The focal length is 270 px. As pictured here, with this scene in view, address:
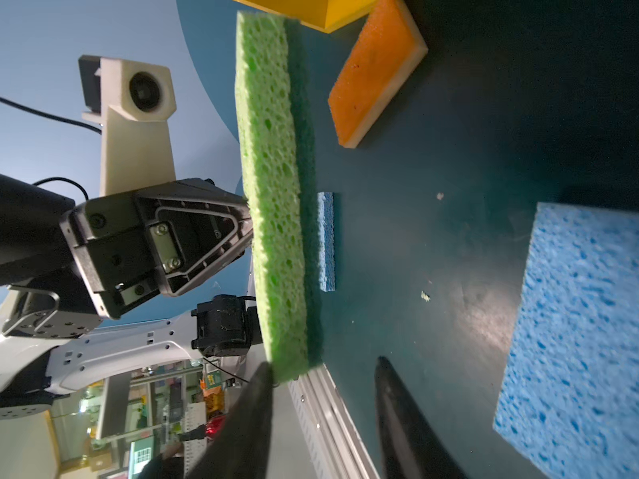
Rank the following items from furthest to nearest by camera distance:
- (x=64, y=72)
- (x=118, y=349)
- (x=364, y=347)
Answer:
(x=64, y=72)
(x=118, y=349)
(x=364, y=347)

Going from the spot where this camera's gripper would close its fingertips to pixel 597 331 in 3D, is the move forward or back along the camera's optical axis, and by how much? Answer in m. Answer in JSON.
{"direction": "forward", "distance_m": 0.019}

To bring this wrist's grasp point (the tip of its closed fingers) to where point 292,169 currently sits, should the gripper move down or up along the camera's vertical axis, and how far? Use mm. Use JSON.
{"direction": "up", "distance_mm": 66}

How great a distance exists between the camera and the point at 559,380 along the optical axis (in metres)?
0.13

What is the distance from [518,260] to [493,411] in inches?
3.57

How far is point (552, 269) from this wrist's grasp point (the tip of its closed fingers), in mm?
121

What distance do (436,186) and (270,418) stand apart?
18.5cm

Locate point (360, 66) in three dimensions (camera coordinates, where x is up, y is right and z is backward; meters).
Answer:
(0.159, 0.040, -0.254)

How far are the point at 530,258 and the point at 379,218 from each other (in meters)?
0.14

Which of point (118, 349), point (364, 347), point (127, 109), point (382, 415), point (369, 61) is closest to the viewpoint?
point (382, 415)

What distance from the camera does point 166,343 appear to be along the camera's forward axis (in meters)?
0.42

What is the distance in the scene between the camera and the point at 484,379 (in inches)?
7.02

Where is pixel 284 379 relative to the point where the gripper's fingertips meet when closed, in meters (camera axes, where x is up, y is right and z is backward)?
(0.003, -0.009, 0.008)

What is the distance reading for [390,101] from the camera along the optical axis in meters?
0.25

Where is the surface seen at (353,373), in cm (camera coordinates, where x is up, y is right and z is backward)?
(-13.9, 3.9, -31.3)

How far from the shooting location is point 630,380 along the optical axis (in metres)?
0.11

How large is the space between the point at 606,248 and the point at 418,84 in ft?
0.54

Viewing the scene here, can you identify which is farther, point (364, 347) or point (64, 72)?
point (64, 72)

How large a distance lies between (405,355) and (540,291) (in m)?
0.13

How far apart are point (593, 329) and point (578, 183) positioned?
64 mm

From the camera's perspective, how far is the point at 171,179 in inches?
6.74

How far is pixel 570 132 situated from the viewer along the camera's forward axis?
0.13 metres

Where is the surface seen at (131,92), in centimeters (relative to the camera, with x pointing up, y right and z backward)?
(7.7, -10.6, -14.6)

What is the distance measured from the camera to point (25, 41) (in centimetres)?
44.2

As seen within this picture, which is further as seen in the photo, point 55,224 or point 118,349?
point 118,349

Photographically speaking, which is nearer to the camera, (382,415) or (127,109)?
(382,415)

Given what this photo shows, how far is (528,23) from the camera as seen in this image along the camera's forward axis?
0.470 feet
